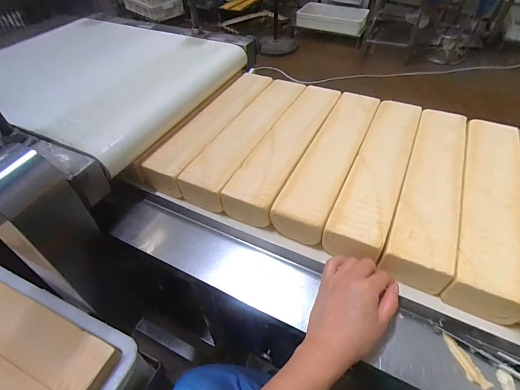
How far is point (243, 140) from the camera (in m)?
0.560
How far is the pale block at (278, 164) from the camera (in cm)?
56.3
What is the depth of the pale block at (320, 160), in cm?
53.8
